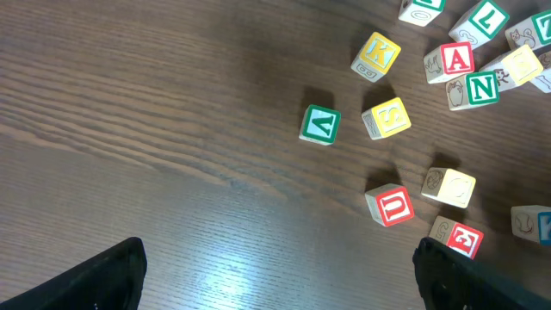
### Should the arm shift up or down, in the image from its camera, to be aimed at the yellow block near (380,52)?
up

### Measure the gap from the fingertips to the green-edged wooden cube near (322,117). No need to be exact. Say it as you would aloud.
seven inches

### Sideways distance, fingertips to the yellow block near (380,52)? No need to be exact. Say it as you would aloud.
four inches to the right

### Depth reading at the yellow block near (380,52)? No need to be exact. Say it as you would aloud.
ten inches

